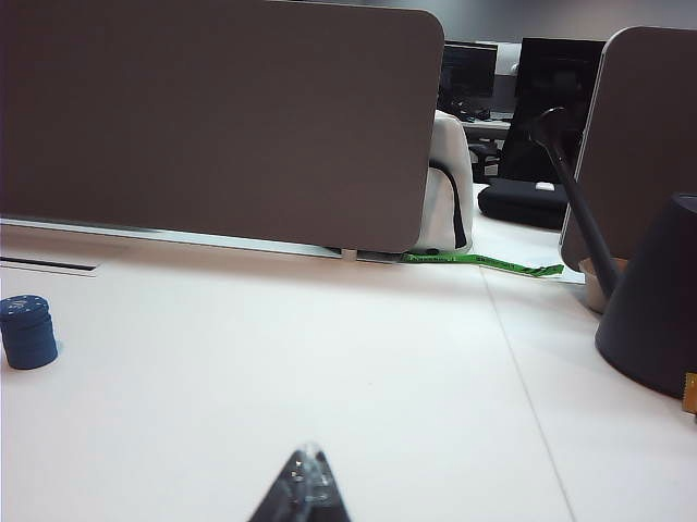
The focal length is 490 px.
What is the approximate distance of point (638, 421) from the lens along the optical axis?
0.432 m

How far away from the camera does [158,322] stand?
1.756 ft

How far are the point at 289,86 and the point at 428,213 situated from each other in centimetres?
27.6

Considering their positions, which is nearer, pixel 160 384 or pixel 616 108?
pixel 160 384

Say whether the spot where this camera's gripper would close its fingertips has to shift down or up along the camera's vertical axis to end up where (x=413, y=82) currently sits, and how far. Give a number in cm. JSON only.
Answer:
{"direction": "up", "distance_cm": 26.7}

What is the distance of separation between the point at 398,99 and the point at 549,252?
1.339 feet

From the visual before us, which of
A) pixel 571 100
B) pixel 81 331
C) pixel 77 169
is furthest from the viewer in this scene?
pixel 571 100

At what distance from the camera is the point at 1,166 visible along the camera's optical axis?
0.748 metres

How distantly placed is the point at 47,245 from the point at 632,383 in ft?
2.540

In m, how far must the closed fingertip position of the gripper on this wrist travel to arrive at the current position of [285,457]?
0.288

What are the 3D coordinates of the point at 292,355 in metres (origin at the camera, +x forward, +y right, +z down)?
(0.492, -0.062, 0.095)

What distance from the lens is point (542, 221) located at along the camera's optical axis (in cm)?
102.0

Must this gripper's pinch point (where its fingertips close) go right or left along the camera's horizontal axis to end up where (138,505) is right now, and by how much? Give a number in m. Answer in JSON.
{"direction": "left", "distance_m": 0.127}

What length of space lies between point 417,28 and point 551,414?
1.540 feet

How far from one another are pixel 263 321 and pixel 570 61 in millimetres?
3065

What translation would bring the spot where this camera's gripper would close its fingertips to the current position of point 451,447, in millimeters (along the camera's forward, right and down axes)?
(287, 83, 108)

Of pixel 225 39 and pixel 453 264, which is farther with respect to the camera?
pixel 453 264

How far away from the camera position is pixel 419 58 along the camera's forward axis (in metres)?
0.629

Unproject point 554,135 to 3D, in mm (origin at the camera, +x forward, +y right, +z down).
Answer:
(657, 264, -164)

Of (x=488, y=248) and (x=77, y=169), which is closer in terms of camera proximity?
(x=77, y=169)

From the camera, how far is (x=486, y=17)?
4672 millimetres

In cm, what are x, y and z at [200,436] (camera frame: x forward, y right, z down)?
(37.4, -11.6, 13.3)

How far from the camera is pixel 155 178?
2.394 feet

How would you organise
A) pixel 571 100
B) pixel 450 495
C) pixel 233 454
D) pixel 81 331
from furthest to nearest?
pixel 571 100, pixel 81 331, pixel 233 454, pixel 450 495

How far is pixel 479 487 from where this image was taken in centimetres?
34.6

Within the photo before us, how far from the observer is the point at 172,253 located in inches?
28.75

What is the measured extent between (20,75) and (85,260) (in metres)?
0.275
